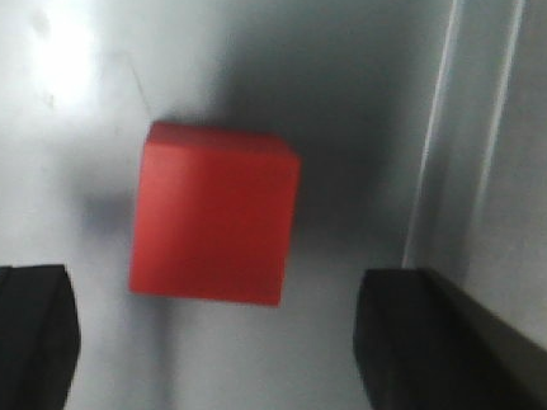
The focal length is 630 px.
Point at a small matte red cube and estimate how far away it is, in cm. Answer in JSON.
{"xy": [218, 188], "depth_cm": 13.1}
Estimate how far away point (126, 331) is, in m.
0.177
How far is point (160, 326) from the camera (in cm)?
17.6
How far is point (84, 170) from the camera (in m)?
0.168
